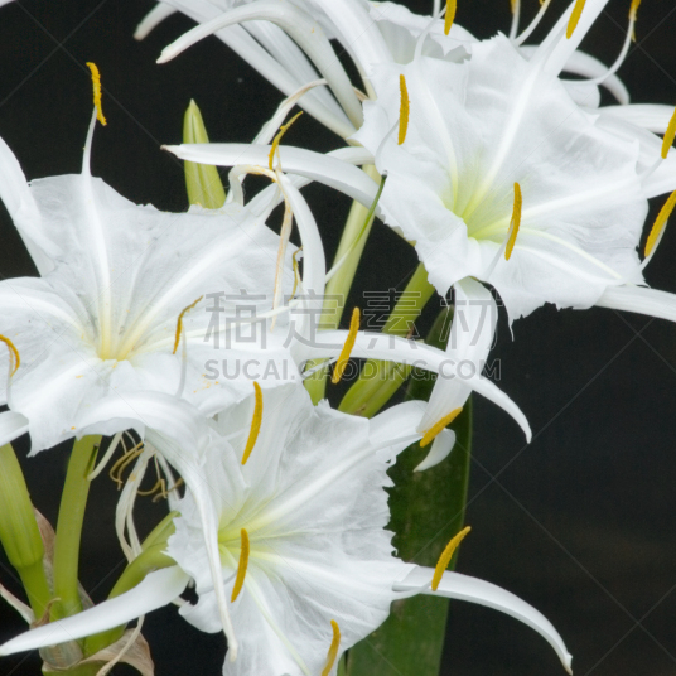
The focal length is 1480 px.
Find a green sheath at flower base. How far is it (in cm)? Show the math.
Location: (343, 274)
Opposite edges: (313, 400), (371, 165)
Size in pixels = √((371 − 313)² + (400 − 165)²) = 242 px
Actual size ≈ 6.3 cm
Distance = focal length × actual size ÷ size in pixels = 1480 × 6.3 ÷ 242 = 38.5 cm
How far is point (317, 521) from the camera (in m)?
0.350
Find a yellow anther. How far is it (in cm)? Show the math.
Location: (254, 421)
Opposite edges: (246, 463), (260, 386)
Size in pixels = √((260 − 246)² + (463 − 386)²) = 78 px
Actual size ≈ 1.7 cm
Distance = focal length × actual size ÷ size in pixels = 1480 × 1.7 ÷ 78 = 32.3 cm
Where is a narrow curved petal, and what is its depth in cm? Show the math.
Location: (411, 358)
Opposite edges: (318, 333), (525, 416)
Size in pixels = √((525 − 318)² + (416 − 333)²) = 223 px
Actual size ≈ 5.1 cm
Distance = focal length × actual size ÷ size in pixels = 1480 × 5.1 ÷ 223 = 33.8 cm
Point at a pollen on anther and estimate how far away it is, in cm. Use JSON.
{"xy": [664, 218], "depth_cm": 34.8}
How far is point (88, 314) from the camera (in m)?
0.338
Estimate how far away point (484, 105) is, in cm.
36.8
